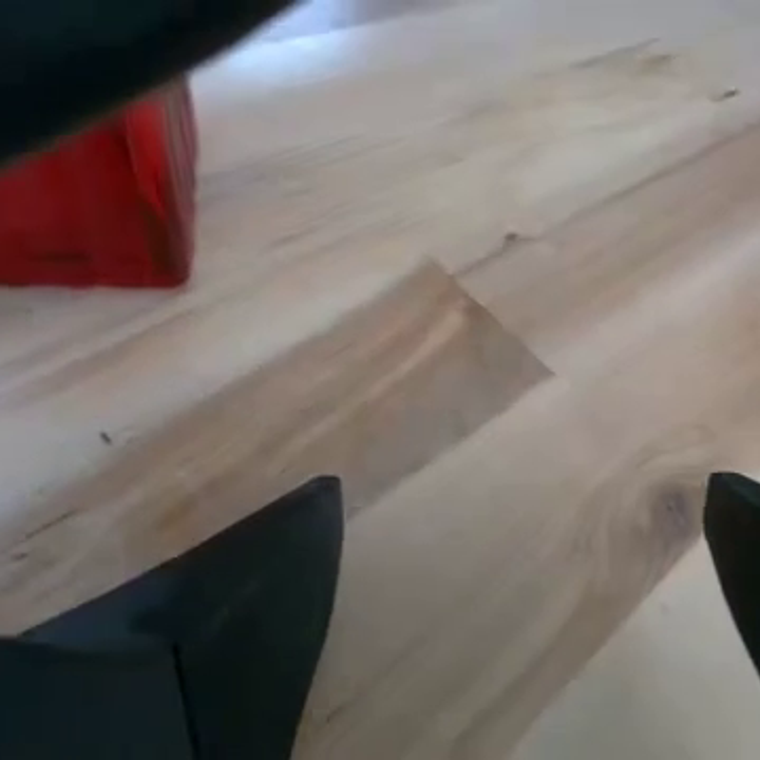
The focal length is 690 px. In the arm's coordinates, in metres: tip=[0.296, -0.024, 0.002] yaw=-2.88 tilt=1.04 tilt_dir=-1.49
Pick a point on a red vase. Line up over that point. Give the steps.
Red vase: pixel (66, 201)
Where the gripper would land: (499, 546)
Offset right in the picture ≈ -0.084 m
Offset up in the picture ≈ 0.046 m
Picture right, in the arm's axes = (cos(yaw), sin(yaw)) = (cos(-2.88), sin(-2.88)) = (-0.966, -0.259)
Picture up, in the arm's axes = (-sin(yaw), cos(yaw)) = (0.259, -0.966)
Move = offset right × picture right + offset up × picture up = -0.084 × (-0.966, -0.259) + 0.046 × (0.259, -0.966) = (0.093, -0.023) m
Goal = tip + move = (0.296, -0.024) + (0.093, -0.023) = (0.389, -0.047) m
Length of the move = √(0.093² + (-0.023)²) = 0.096 m
Lined up before moving (within 0.02 m)? 0.096 ≥ 0.02, so no
